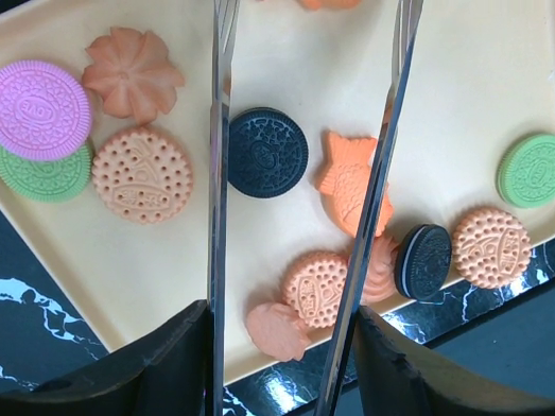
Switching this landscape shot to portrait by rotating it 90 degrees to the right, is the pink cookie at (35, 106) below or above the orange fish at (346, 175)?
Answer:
Above.
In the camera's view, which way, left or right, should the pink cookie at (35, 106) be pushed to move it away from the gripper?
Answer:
Left.
